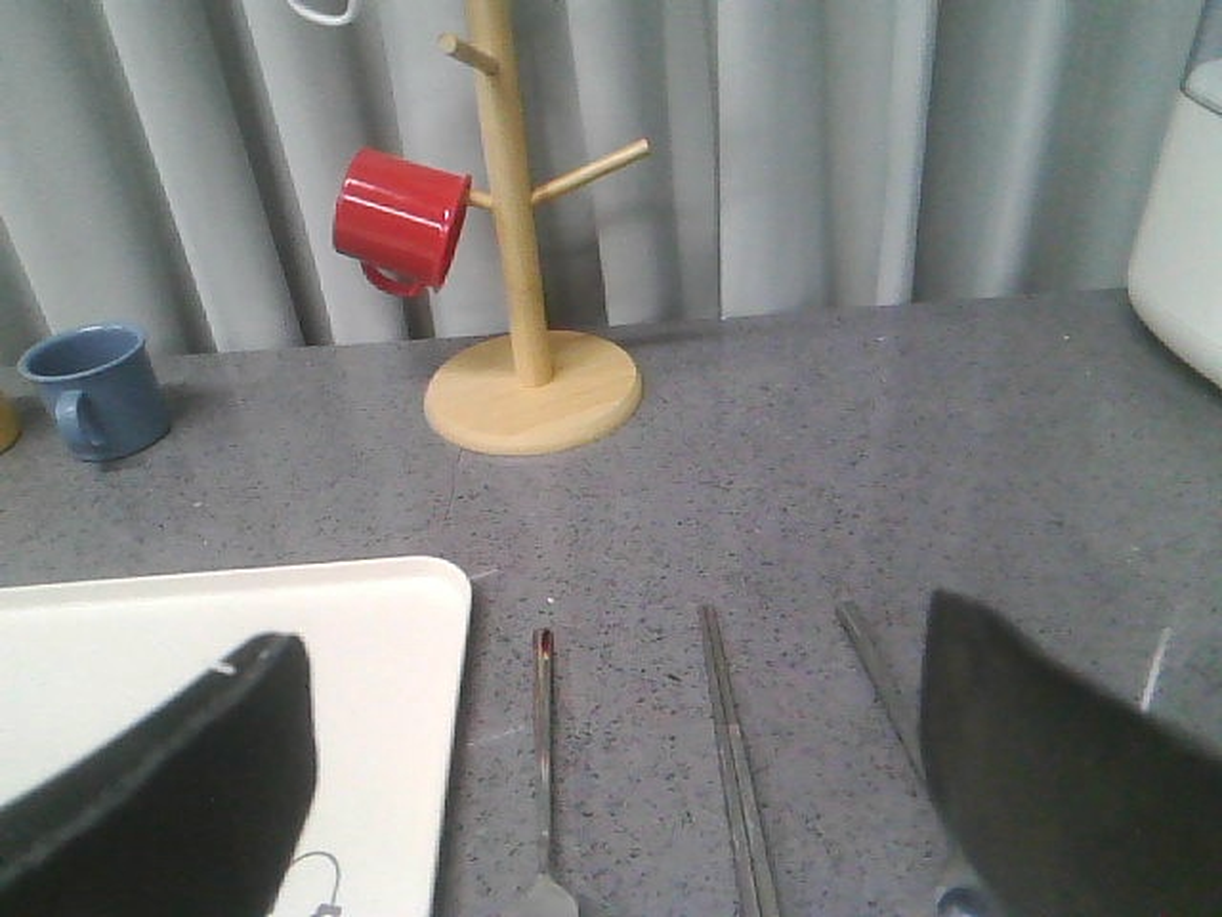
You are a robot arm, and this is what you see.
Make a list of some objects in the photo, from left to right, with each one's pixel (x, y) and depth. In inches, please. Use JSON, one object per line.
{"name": "blue mug", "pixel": [102, 392], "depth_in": 23.4}
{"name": "gray curtain", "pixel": [174, 169], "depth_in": 26.1}
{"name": "white tray", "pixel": [384, 640], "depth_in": 18.1}
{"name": "red mug", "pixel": [403, 220], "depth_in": 22.1}
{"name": "wooden mug rack", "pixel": [535, 388], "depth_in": 25.1}
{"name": "spoon", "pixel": [543, 707], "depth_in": 16.5}
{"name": "chopstick", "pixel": [755, 877], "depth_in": 13.7}
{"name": "white rounded container", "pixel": [1175, 266], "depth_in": 23.4}

